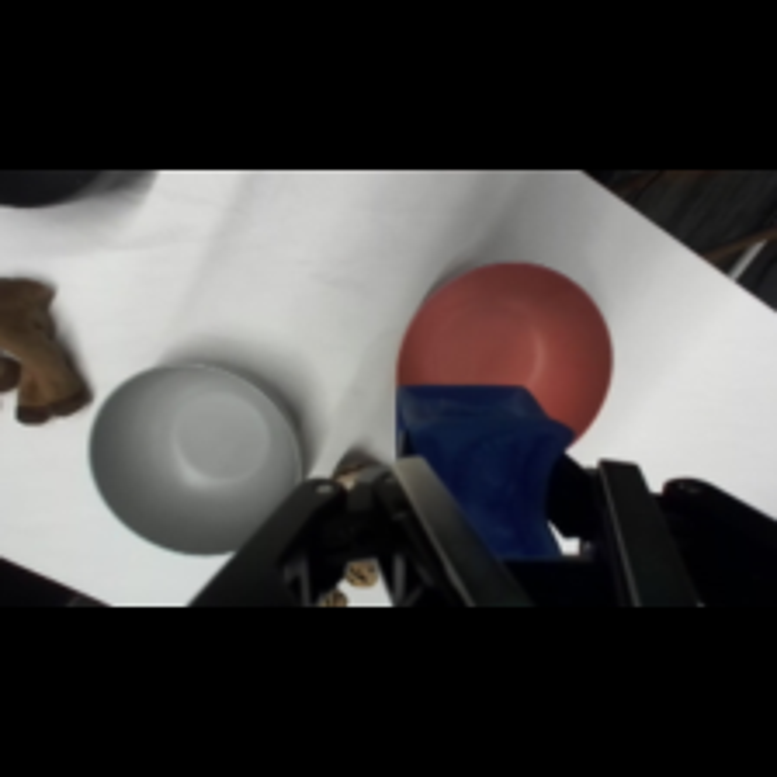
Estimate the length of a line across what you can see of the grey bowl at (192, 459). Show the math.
Real size ≈ 16.3 cm
Opposite edges: (124, 523), (259, 388)
Apparent size = sqrt((259 - 124)^2 + (523 - 388)^2) = 191 px
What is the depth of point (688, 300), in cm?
38.3
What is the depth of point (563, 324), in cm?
35.7
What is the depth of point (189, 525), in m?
0.389
